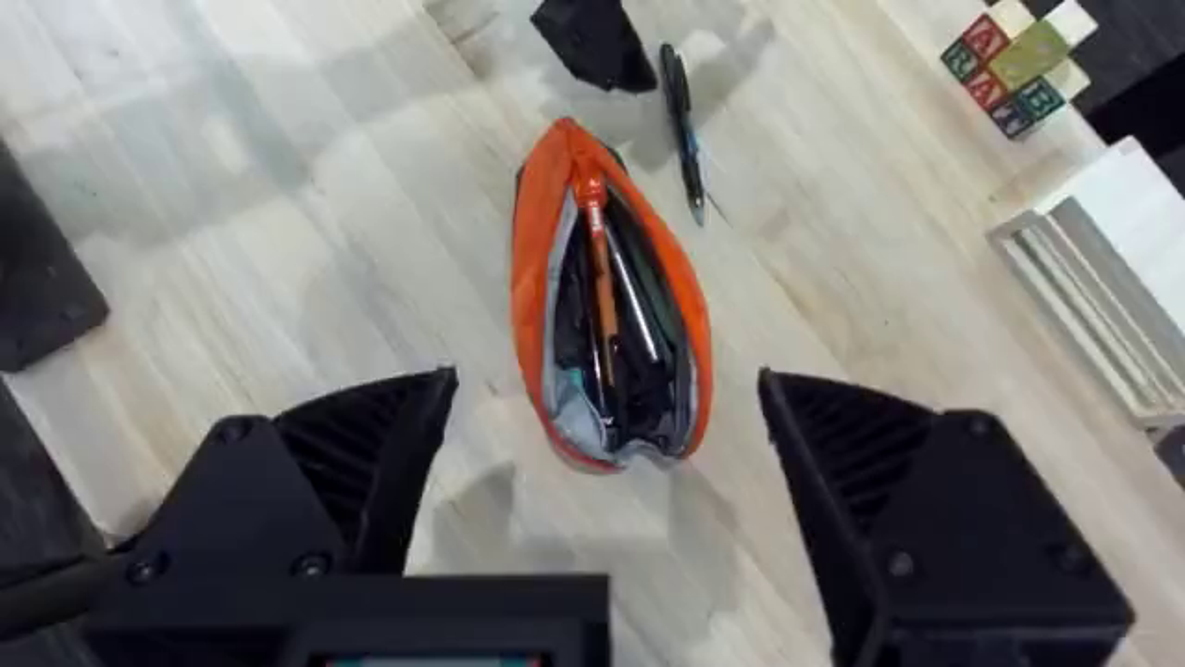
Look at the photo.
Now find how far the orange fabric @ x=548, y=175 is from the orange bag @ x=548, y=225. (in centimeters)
3.7

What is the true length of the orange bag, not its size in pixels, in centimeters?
20.8

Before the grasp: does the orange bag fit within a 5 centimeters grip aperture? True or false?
false

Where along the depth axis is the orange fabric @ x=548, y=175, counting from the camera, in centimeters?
41.4

